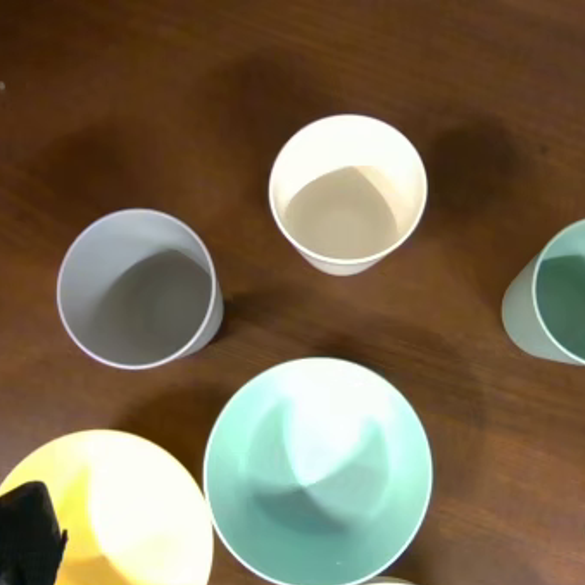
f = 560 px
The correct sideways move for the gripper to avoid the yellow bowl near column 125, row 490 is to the right.
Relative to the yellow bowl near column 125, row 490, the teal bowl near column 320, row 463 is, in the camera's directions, 4.6 inches to the right, 0.6 inches up and 0.1 inches forward.
